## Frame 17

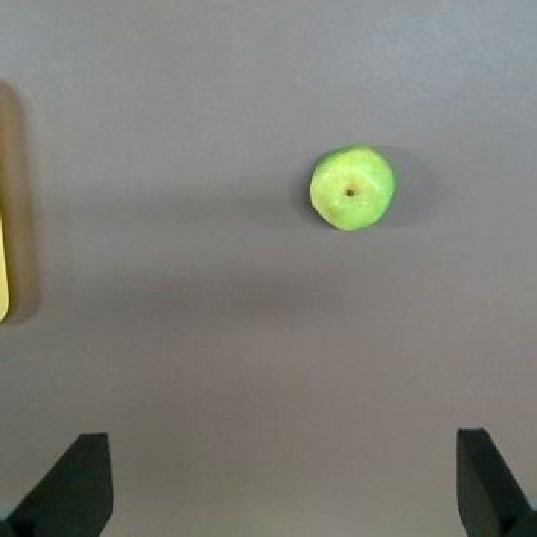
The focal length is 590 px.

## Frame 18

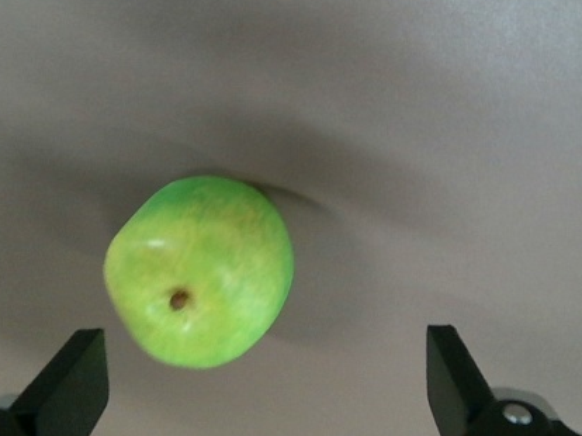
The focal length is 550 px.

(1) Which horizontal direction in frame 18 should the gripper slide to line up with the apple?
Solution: left
